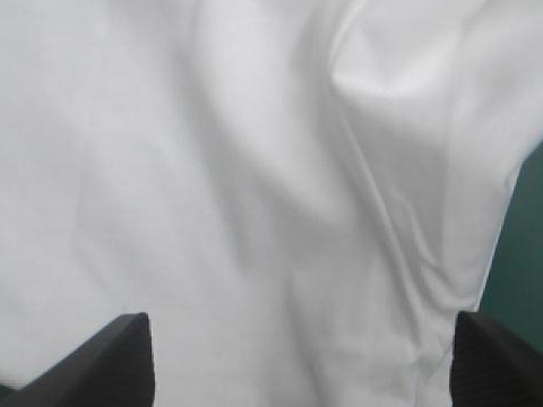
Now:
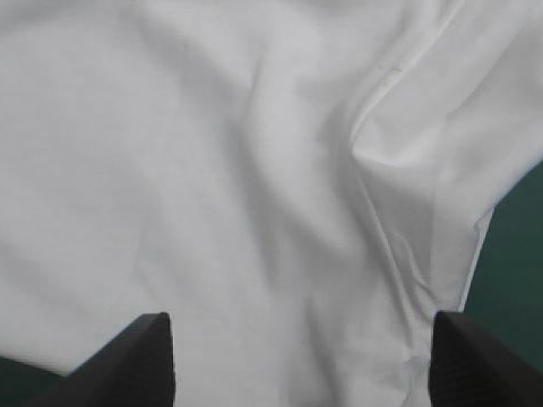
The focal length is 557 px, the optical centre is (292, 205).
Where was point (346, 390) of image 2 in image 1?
[336, 403]
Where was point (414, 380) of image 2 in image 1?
[423, 383]
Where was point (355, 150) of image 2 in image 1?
[337, 77]
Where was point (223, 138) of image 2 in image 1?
[167, 75]
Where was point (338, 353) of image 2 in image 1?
[325, 353]
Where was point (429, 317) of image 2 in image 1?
[440, 305]
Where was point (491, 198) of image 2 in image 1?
[528, 139]
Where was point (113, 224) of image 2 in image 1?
[40, 194]
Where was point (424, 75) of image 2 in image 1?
out of view
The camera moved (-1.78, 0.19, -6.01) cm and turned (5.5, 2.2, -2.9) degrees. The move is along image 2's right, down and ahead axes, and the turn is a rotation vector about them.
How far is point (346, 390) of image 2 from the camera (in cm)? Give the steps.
Match in image 1: (336, 403)
Lens distortion: small
Without the rotation = (336, 403) rotated by (-5.5, -2.2, 2.9) degrees = (304, 467)
Shift in y = 467 - 390 = 77 px
Pixels from centre = 467 - 205 = 262 px
Depth = (focal length * move down - pixels from centre * move ahead) / shift = (557 * 0.19 - 262 * (-6.01)) / 77 = (105.83 - (-1574.62)) / 77 = 1680.45 / 77 = 21.8 cm
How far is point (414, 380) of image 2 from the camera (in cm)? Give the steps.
Match in image 1: (423, 383)
Lens distortion: small
Without the rotation = (423, 383) rotated by (-5.5, -2.2, 2.9) degrees = (394, 448)
Shift in y = 448 - 380 = 68 px
Pixels from centre = 448 - 205 = 243 px
Depth = (focal length * move down - pixels from centre * move ahead) / shift = (557 * 0.19 - 243 * (-6.01)) / 68 = (105.83 - (-1460.43)) / 68 = 1566.26 / 68 = 23.0 cm
